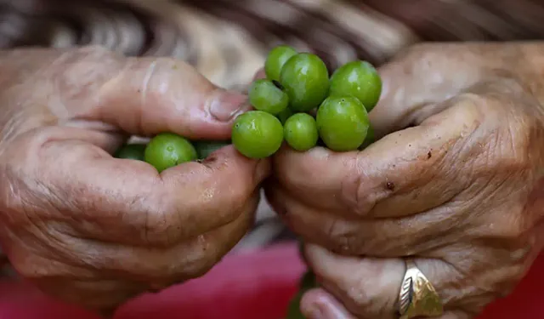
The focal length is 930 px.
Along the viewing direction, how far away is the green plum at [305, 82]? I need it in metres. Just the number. 0.33
